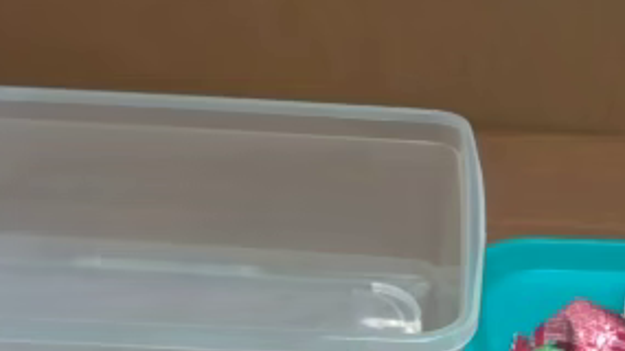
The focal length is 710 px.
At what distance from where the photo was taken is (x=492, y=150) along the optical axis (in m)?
0.55

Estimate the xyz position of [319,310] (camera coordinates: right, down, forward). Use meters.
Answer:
(0.005, 0.072, 0.384)

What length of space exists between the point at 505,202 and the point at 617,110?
0.522 ft

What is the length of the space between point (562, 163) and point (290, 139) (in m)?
0.26

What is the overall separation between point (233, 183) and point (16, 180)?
0.12 m

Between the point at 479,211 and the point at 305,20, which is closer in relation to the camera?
the point at 479,211

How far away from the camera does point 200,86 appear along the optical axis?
2.027 feet

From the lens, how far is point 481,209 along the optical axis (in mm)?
272

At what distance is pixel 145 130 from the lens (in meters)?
0.39

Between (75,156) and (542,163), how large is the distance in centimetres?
32.3

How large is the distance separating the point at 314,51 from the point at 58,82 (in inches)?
8.46

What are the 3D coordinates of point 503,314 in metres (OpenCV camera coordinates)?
(0.103, 0.075, 0.372)

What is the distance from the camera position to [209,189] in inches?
15.69

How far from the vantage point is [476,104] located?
0.58 meters

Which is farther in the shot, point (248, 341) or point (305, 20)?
point (305, 20)

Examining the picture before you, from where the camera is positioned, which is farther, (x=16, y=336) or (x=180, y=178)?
(x=180, y=178)

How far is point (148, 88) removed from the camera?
62.6 centimetres

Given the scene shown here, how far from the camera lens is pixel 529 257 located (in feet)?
1.34

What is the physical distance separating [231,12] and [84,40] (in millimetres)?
122

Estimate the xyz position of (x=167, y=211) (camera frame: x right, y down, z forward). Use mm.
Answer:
(-76, 20, 410)

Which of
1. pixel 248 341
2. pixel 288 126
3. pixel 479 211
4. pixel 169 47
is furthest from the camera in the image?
pixel 169 47

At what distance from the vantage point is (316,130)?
0.37m

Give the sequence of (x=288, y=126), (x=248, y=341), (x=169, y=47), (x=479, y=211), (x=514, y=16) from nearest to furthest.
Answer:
1. (x=248, y=341)
2. (x=479, y=211)
3. (x=288, y=126)
4. (x=514, y=16)
5. (x=169, y=47)
